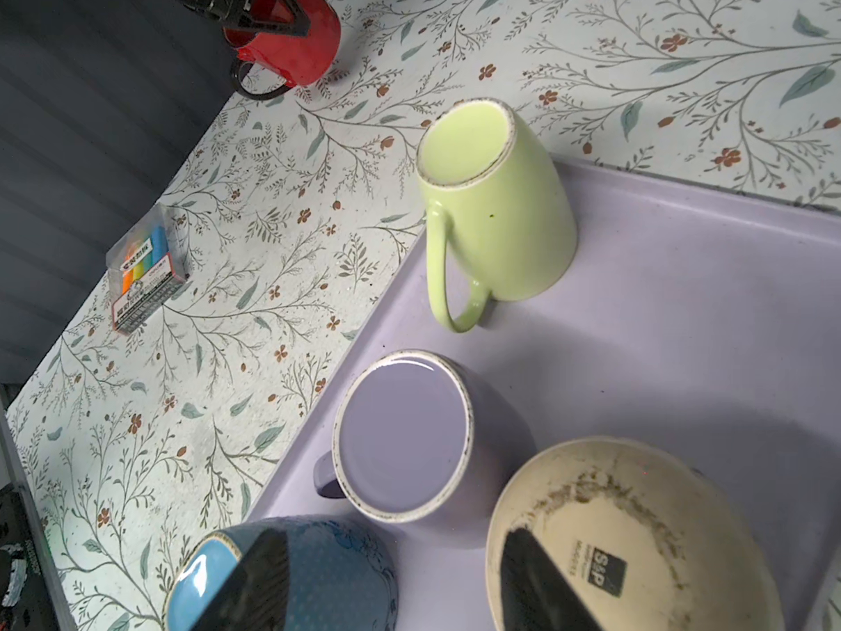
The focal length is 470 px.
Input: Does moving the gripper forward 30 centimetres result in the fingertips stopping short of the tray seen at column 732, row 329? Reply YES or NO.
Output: NO.
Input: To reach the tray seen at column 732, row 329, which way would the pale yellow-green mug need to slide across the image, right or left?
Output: Right.
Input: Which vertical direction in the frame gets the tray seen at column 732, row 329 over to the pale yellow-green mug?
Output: Up.
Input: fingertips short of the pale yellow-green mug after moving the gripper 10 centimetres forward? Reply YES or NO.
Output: YES.
